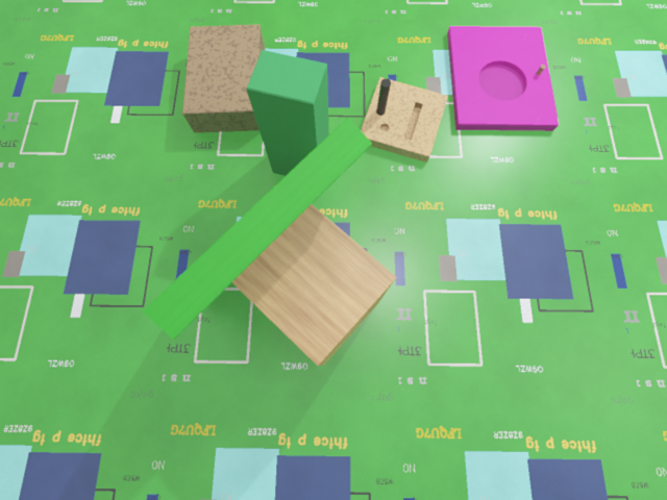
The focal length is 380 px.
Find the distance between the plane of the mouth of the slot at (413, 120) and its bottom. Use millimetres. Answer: about 7 millimeters
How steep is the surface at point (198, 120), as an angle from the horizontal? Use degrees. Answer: about 90 deg
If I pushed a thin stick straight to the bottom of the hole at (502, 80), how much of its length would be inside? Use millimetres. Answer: about 6 millimeters
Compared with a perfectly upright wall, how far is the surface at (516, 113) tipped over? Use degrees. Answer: about 90 deg
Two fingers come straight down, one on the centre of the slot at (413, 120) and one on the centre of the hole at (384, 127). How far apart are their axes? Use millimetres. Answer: about 28 millimeters
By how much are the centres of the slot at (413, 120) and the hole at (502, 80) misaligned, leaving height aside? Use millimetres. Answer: about 98 millimeters
